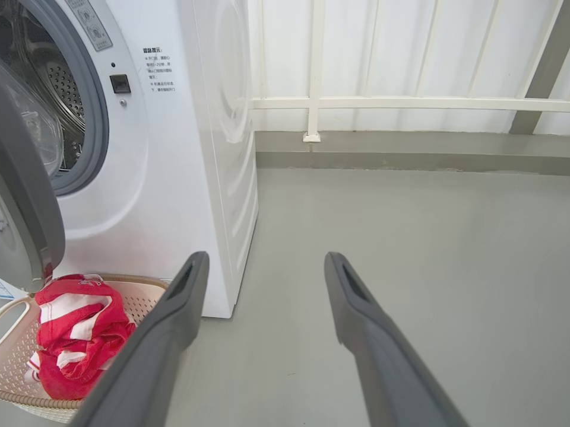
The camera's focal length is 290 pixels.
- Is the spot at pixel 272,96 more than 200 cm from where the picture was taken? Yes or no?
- no
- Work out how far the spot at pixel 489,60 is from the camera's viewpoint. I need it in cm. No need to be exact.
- 122 cm
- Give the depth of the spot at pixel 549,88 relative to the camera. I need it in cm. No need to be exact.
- 124 cm
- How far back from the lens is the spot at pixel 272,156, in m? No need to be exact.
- 1.27 m
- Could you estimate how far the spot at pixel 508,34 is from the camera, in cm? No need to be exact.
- 117 cm
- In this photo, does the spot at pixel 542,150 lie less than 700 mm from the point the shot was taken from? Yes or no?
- no
